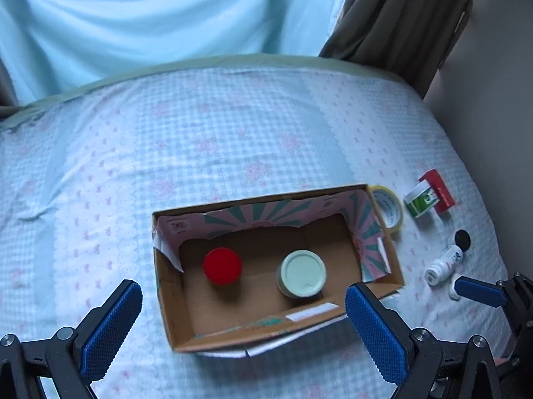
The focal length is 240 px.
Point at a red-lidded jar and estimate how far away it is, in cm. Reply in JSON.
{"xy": [222, 265], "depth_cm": 32.8}
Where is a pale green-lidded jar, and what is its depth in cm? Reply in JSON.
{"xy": [302, 274], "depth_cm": 33.7}
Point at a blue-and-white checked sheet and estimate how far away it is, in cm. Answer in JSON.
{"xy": [205, 139], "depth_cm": 46.4}
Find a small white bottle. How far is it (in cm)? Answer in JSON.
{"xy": [443, 264], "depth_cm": 35.6}
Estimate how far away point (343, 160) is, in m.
0.472
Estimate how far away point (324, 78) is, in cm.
58.0
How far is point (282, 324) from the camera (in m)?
0.270
